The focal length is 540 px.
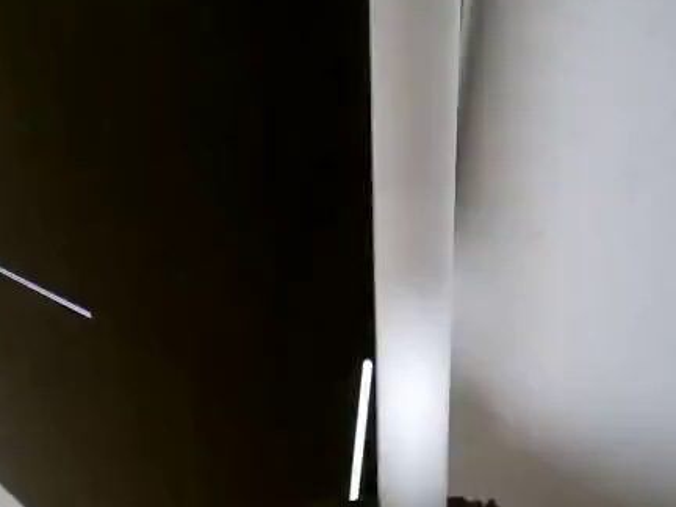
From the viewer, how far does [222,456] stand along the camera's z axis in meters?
0.132

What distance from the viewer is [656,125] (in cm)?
8.8

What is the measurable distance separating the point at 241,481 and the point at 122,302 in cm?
5.7

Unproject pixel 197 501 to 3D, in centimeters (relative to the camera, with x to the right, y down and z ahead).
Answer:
(-3.8, 6.8, 14.3)

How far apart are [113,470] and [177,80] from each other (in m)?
0.125

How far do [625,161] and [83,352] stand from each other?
15.1 cm

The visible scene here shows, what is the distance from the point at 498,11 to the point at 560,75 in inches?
0.61

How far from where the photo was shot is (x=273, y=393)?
11.7 centimetres

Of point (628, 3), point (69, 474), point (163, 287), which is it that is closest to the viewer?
point (628, 3)

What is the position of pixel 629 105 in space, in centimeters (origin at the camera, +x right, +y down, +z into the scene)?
(4.6, -2.3, 8.9)

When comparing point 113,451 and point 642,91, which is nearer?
point 642,91

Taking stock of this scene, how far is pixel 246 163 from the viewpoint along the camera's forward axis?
0.108m

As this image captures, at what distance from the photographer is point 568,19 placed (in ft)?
0.302

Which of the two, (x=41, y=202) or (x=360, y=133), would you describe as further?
(x=41, y=202)

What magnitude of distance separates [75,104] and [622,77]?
0.122 meters

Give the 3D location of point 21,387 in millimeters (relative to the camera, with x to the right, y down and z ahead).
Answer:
(-121, 51, 201)

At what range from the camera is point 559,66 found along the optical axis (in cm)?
9.4

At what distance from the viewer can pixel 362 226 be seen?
9.6 cm

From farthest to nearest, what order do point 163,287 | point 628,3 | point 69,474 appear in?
point 69,474 → point 163,287 → point 628,3

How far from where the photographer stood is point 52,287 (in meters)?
0.167

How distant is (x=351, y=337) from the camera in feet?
0.333

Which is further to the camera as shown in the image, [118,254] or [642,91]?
[118,254]

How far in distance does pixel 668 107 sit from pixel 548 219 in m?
0.024
